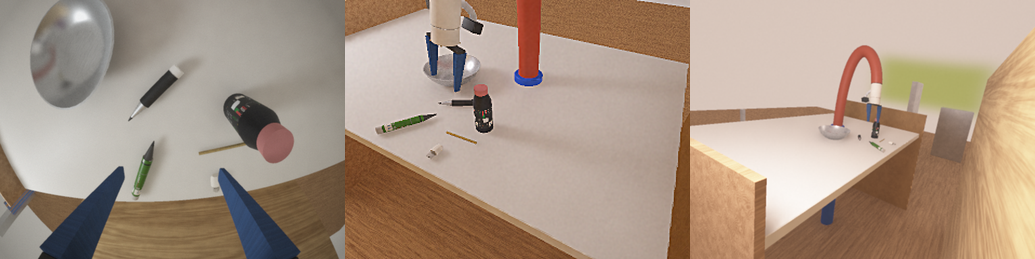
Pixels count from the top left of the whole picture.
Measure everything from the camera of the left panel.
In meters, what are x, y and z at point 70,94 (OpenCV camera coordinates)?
(-0.157, -0.058, 0.189)

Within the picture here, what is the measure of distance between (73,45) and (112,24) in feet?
0.350

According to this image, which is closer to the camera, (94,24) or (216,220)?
(94,24)

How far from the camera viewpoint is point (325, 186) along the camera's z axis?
105.0 centimetres

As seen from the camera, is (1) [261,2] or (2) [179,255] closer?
(1) [261,2]

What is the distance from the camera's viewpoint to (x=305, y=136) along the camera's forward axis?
197 mm

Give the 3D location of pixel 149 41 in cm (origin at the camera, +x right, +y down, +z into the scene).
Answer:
(-3.0, -11.9, 17.5)

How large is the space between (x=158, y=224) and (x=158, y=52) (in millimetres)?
652

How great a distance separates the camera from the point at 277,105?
187 millimetres

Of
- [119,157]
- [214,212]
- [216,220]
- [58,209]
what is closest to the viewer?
[119,157]

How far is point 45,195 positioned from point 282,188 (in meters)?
3.006

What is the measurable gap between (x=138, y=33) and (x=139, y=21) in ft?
0.062

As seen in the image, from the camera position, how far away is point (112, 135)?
0.772 feet

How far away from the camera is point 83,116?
228 mm

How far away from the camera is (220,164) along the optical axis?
236mm

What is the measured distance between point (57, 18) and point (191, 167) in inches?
13.24

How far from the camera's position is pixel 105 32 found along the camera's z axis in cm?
16.1

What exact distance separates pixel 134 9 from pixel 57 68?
0.518 ft

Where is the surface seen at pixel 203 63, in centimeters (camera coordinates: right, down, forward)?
(4.0, -8.8, 18.0)

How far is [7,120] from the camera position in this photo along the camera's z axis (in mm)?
261

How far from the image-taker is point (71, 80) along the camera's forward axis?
0.196 m

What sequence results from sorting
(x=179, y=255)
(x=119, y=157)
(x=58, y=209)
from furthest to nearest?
(x=58, y=209) > (x=179, y=255) > (x=119, y=157)

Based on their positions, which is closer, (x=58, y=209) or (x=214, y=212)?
(x=214, y=212)
